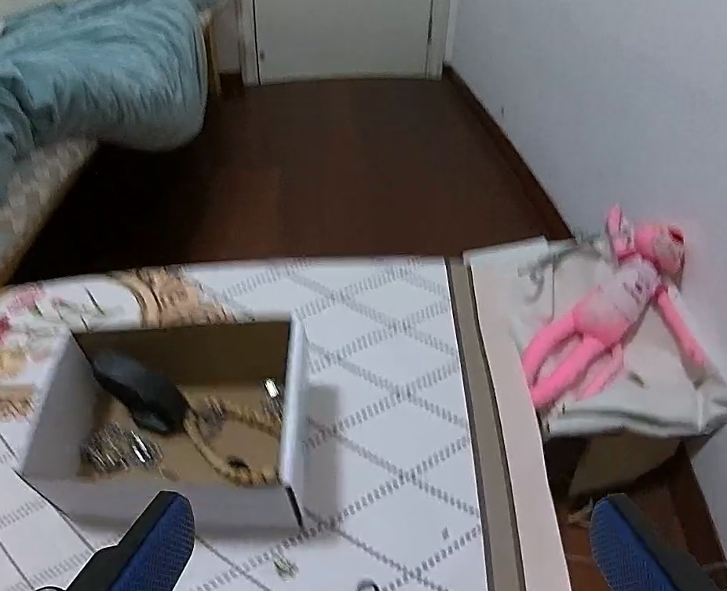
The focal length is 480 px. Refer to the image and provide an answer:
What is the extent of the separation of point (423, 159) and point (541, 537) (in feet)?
4.589

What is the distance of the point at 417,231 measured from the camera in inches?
48.74

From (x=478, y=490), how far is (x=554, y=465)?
1.400 ft

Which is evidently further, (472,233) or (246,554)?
(472,233)

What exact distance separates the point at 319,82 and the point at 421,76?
0.483 meters

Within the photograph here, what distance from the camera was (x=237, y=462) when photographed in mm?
308

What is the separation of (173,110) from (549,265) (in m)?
0.950

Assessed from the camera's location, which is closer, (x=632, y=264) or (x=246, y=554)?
(x=246, y=554)

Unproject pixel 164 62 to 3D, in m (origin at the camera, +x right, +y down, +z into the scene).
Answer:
(-0.518, -0.619, 1.088)

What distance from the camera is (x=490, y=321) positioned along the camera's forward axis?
16.22 inches

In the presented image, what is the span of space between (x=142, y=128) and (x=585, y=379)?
998mm

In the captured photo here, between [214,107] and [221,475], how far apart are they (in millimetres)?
1931

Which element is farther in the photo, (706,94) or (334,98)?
(334,98)

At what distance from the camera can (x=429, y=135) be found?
1.668 m

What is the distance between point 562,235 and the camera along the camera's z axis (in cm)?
116.8

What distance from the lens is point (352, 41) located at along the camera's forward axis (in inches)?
78.75

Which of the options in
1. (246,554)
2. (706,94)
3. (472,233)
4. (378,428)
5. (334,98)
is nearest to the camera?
(246,554)

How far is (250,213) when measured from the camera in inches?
51.05

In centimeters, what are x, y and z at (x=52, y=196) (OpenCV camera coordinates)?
(-53.6, -18.7, 70.6)

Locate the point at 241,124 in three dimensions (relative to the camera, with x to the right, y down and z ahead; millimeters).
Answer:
(-468, -662, 1745)

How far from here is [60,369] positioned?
0.954 feet

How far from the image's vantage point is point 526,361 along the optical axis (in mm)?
660

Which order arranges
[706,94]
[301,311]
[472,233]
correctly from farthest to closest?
[472,233] → [706,94] → [301,311]
